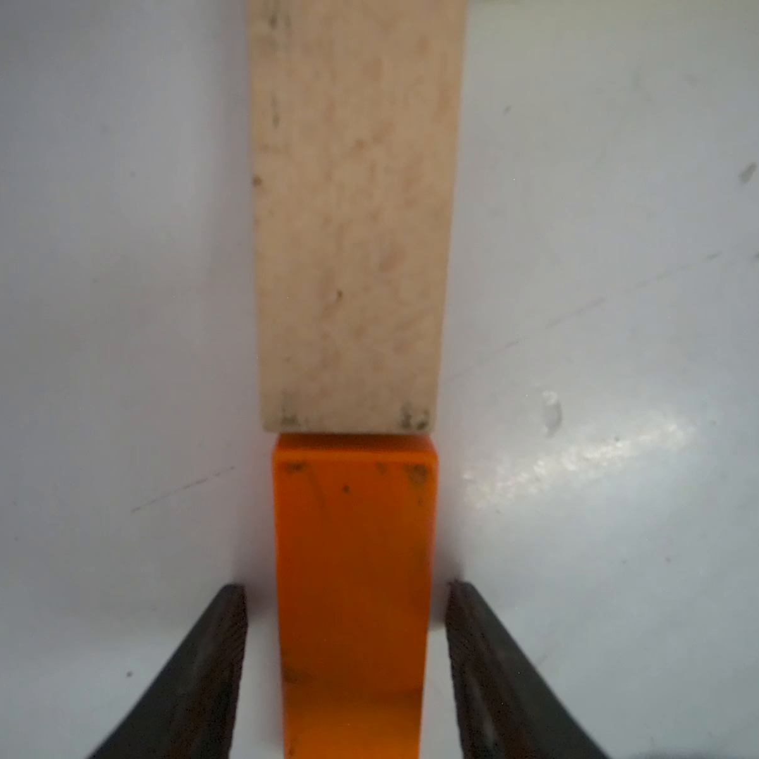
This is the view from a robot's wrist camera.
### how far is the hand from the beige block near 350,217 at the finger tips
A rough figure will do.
3 inches.

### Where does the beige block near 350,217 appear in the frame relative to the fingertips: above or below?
In the frame, the beige block near 350,217 is above the fingertips.

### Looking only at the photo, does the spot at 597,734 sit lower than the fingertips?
Yes.

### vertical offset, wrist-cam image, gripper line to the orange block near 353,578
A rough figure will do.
1 inch up.

